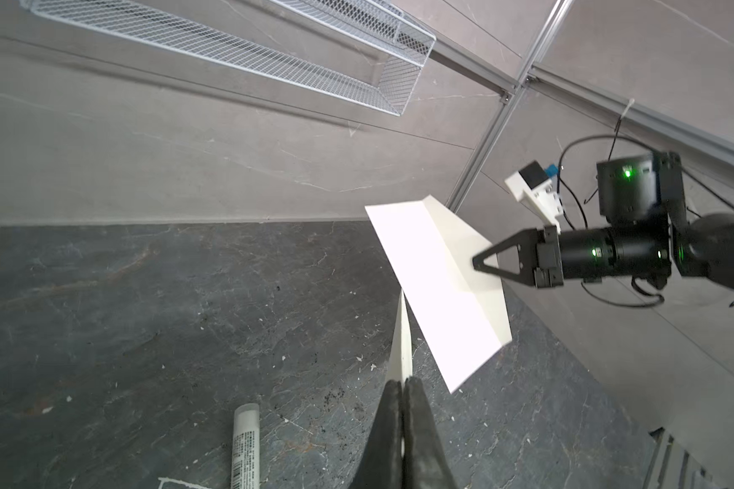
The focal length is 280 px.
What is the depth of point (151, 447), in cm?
28.2
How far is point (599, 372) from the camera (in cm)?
69.2
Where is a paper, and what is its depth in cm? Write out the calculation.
Location: (431, 245)
Edge pixels: (416, 201), (488, 358)
Apparent span = √((488 − 416)² + (358 − 201)²) = 173 px
True span ≈ 21.6 cm
Distance = focal length × true span / apparent span = 280 × 21.6 / 173 = 35.0 cm
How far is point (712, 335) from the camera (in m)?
0.546
